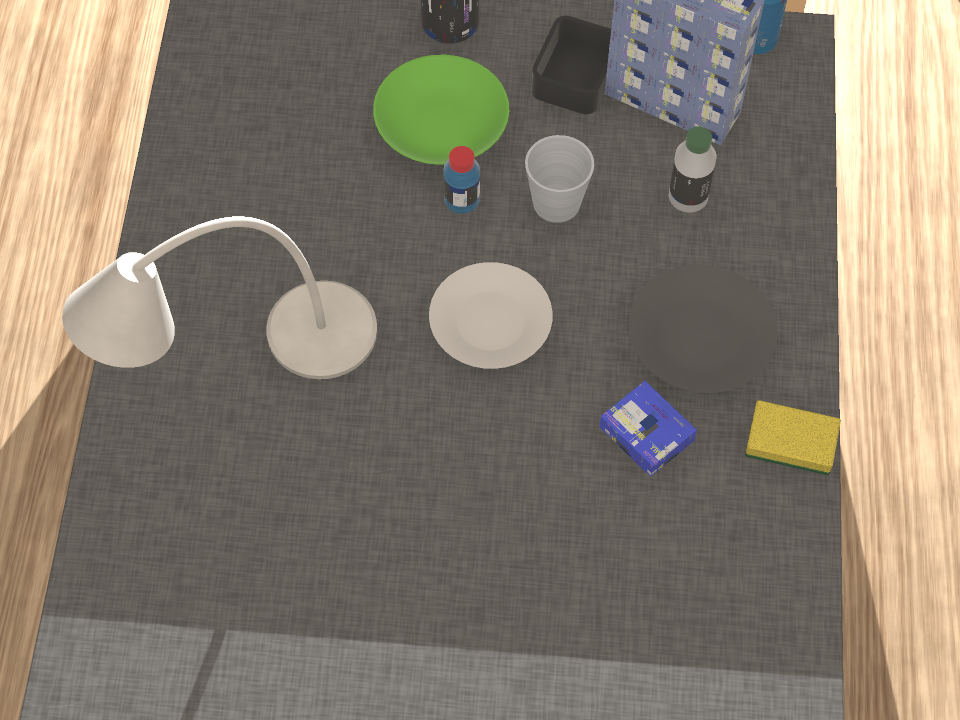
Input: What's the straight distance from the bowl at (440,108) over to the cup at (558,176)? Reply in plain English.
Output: In the real scene, the bowl at (440,108) and the cup at (558,176) are separated by 0.18 m, point to point.
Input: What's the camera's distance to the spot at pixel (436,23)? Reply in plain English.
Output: Measured from the camera, the spot at pixel (436,23) is 2.37 m away.
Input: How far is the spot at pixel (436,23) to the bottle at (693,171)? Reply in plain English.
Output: Taking depth into account, the spot at pixel (436,23) and the bottle at (693,171) are 0.40 m apart.
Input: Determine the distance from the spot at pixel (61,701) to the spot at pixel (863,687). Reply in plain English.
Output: distance from the spot at pixel (61,701) to the spot at pixel (863,687) is roughly 1.20 m
